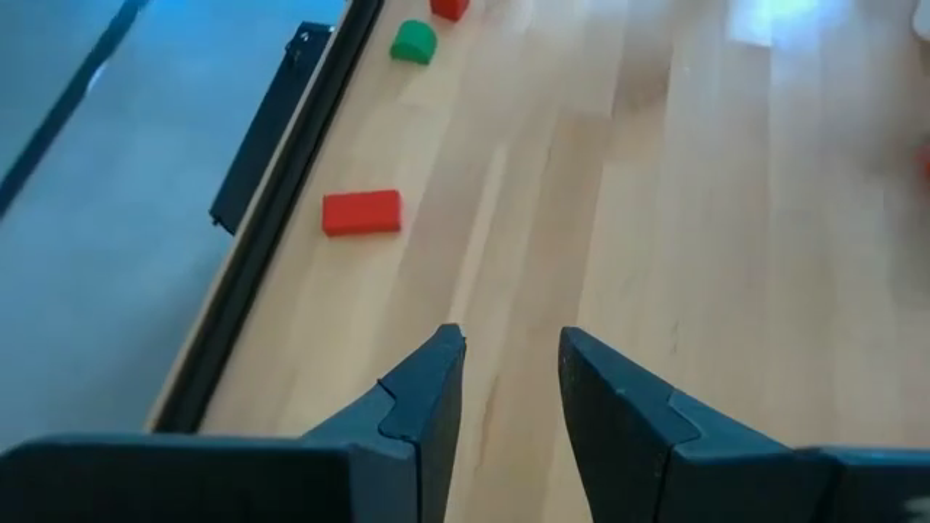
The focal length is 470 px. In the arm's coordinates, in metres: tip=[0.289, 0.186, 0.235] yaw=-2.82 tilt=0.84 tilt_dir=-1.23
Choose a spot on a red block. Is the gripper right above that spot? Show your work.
Red block: at (359, 212)
Going straight down, the gripper lands at: (495, 461)
Error right in the image ≈ -0.102 m
Error up in the image ≈ 0.178 m
Image right, in the arm's axes = (cos(yaw), sin(yaw)) = (cos(-2.82), sin(-2.82)) = (-0.949, -0.316)
Image up, in the arm's axes = (-sin(yaw), cos(yaw)) = (0.316, -0.949)
Move = error right × image right + error up × image up = -0.102 × (-0.949, -0.316) + 0.178 × (0.316, -0.949) = (0.153, -0.137) m
Goal = tip + move = (0.289, 0.186) + (0.153, -0.137) = (0.442, 0.049) m
Distance to move = √(0.153² + (-0.137)²) = 0.205 m
Lined up (within 0.02 m)? 0.205 ≥ 0.02, so no
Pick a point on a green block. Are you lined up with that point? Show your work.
Green block: at (414, 41)
Going straight down, the gripper lands at: (495, 461)
Error right in the image ≈ -0.065 m
Error up in the image ≈ 0.354 m
Image right, in the arm's axes = (cos(yaw), sin(yaw)) = (cos(-2.82), sin(-2.82)) = (-0.949, -0.316)
Image up, in the arm's axes = (-sin(yaw), cos(yaw)) = (0.316, -0.949)
Move = error right × image right + error up × image up = -0.065 × (-0.949, -0.316) + 0.354 × (0.316, -0.949) = (0.174, -0.315) m
Goal = tip + move = (0.289, 0.186) + (0.174, -0.315) = (0.463, -0.129) m
Distance to move = √(0.174² + (-0.315)²) = 0.360 m
Lined up (within 0.02 m)? 0.360 ≥ 0.02, so no
